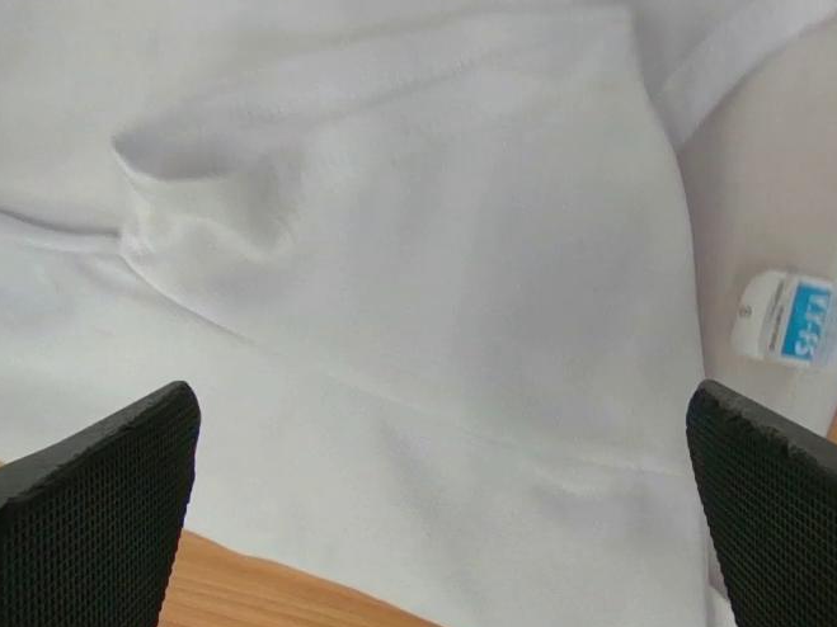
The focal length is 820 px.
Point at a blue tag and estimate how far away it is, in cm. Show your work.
Position in the image: (808, 315)
Opposite edges: (797, 360), (816, 285)
Span in the image = √((816 − 797)² + (360 − 285)²) = 77 px
Physical span ≈ 2.2 cm
Distance from the camera = focal length × physical span ÷ span in the image = 820 × 2.2 ÷ 77 = 23.4 cm
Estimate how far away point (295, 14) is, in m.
0.242
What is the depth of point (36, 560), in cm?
9.3
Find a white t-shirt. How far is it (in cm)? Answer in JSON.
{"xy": [131, 118], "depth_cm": 25.8}
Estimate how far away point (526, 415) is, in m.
0.250
